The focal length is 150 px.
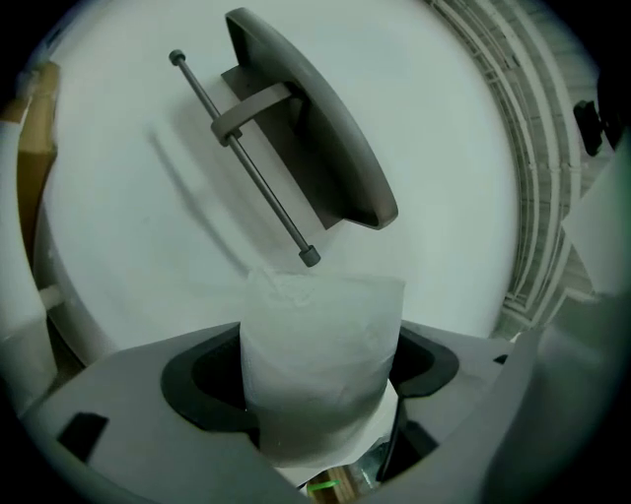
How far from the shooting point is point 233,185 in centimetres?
16.1

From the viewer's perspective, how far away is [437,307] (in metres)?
0.326

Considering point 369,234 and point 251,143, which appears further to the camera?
point 369,234

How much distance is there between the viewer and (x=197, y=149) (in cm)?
13.8

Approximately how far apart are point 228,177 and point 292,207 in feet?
0.292

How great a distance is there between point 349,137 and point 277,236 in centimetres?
13.8

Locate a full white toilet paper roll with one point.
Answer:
[320,359]

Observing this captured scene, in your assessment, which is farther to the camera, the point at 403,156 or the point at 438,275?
the point at 438,275

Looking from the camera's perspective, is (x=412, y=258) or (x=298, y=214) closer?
(x=298, y=214)

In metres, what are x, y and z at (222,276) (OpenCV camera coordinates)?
(-0.127, 0.034, 0.183)

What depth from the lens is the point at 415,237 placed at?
244 millimetres

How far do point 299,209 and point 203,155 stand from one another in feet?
0.474

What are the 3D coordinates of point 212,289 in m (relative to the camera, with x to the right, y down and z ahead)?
(-0.146, 0.055, 0.183)

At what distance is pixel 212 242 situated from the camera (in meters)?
0.170

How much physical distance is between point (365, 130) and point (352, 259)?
198 millimetres

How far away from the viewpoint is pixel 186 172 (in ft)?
0.465

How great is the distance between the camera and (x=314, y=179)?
17.5cm

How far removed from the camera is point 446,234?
266mm
